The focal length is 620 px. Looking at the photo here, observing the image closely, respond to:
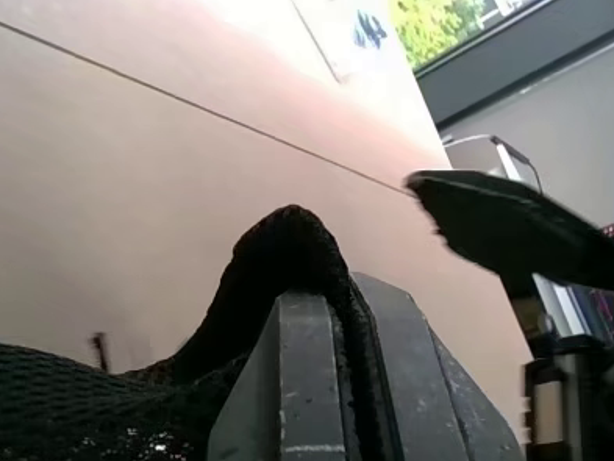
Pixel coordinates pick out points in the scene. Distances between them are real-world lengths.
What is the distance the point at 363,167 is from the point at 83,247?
0.946ft

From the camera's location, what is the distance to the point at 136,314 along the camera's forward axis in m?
0.20

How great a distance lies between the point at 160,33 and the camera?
0.981 feet

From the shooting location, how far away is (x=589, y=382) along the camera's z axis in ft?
0.54

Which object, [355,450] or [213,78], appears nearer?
[355,450]

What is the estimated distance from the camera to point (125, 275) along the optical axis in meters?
0.21

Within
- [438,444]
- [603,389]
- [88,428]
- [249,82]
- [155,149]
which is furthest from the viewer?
[249,82]

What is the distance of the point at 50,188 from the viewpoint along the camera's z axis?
197 mm

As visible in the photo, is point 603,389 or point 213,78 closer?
point 603,389

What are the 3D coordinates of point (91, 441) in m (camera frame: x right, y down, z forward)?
(-0.029, 0.028, 0.080)

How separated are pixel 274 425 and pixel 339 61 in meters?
0.48

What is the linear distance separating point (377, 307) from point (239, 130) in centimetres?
25.9

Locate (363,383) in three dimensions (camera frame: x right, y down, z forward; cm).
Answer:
(0.6, 1.7, 6.7)

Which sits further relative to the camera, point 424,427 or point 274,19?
point 274,19

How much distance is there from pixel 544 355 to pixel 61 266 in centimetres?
14.6

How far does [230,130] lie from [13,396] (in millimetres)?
239

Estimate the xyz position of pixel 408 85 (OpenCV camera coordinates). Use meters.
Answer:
(0.109, -0.157, 0.678)

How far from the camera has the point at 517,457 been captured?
0.06 metres

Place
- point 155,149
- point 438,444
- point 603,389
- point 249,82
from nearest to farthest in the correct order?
1. point 438,444
2. point 603,389
3. point 155,149
4. point 249,82

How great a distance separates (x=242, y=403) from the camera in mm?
65

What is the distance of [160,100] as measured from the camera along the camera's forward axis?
275mm

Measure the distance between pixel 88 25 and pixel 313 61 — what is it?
23.6cm

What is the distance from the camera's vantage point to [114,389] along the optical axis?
0.348ft
